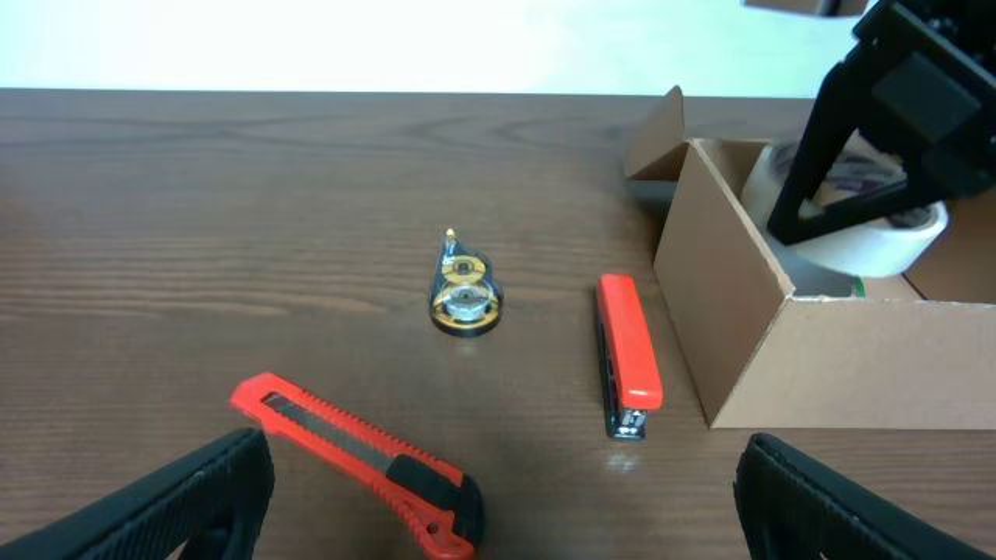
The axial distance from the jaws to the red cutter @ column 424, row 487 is 0.090 meters.
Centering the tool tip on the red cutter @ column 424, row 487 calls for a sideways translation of 0.035 meters to the left.
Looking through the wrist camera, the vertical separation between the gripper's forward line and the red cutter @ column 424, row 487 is 0.109 meters down.
